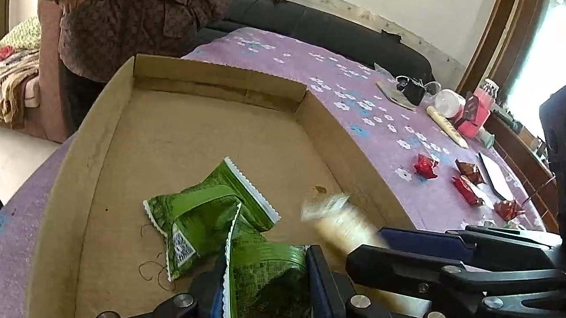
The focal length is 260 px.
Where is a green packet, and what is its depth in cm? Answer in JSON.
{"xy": [194, 219], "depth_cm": 11.3}
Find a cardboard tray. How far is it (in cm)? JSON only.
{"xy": [166, 120], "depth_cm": 21.0}
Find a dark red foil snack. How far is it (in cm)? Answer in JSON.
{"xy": [468, 169], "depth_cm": 34.0}
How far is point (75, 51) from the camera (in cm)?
36.6
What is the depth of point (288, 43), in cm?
61.1
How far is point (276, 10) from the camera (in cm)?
126.9
